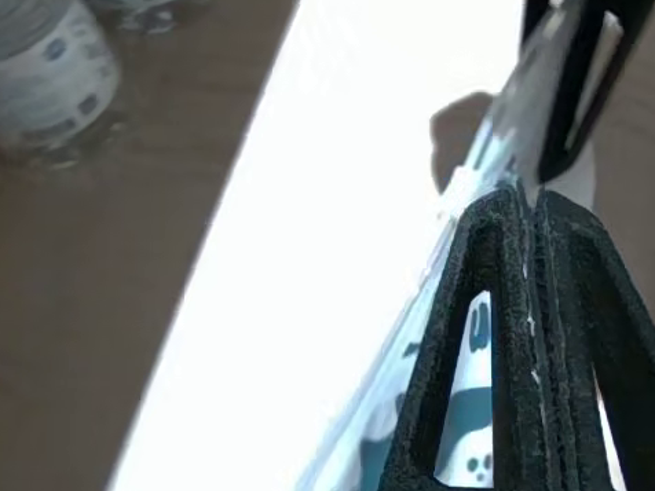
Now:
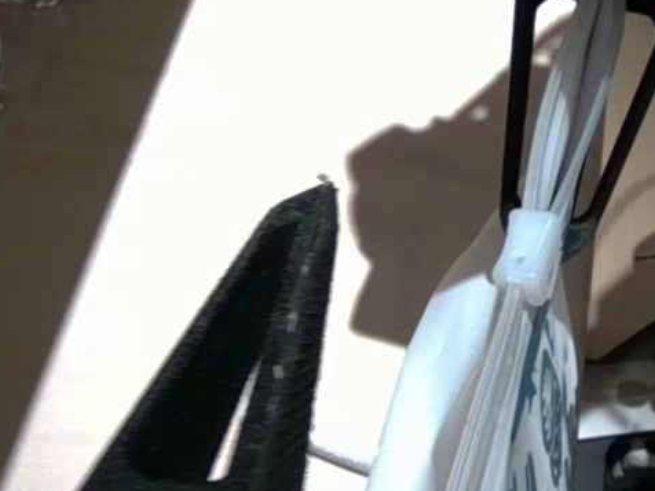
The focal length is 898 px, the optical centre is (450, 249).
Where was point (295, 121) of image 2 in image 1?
[383, 135]
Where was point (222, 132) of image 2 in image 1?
[315, 147]
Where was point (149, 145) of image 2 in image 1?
[249, 159]
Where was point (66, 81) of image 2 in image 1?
[177, 101]
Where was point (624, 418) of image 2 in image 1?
out of view
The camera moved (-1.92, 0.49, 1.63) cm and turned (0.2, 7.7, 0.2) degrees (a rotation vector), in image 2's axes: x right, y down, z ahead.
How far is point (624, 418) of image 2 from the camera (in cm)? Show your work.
Match in image 1: out of view, so can't triangulate
Estimated depth ~ 90.2 cm
